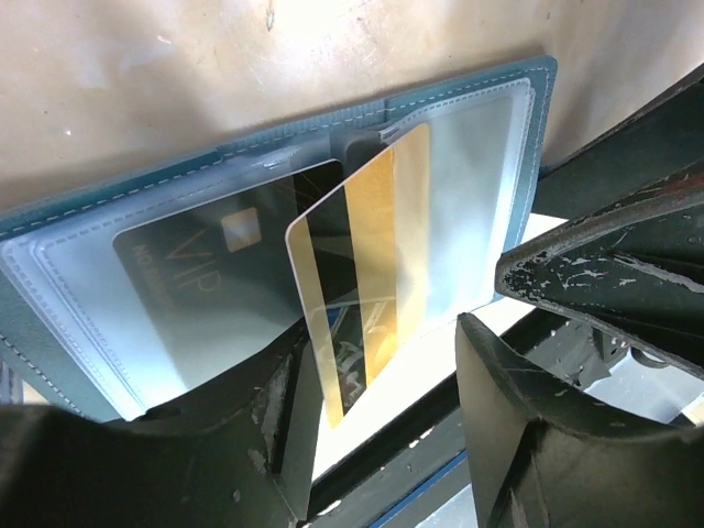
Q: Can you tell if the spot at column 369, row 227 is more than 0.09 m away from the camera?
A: yes
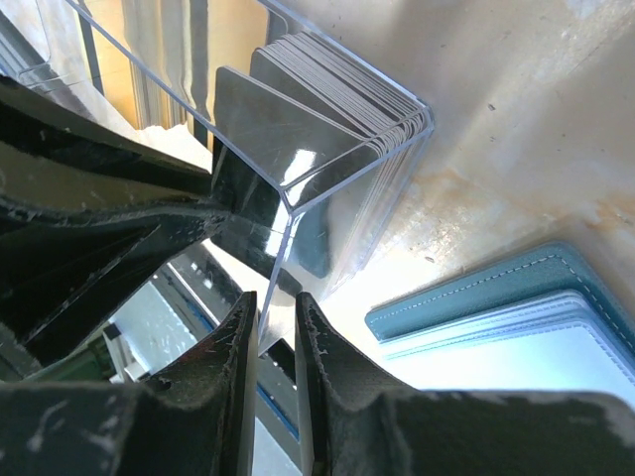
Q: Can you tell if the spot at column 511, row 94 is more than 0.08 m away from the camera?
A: yes
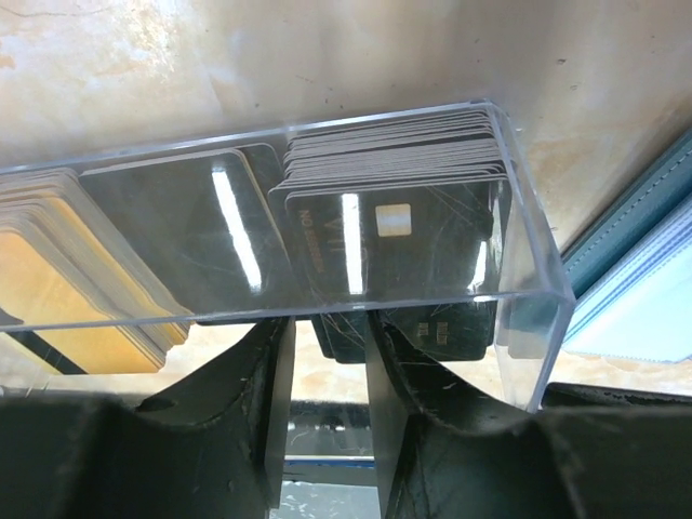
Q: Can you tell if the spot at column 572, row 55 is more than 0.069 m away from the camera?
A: yes
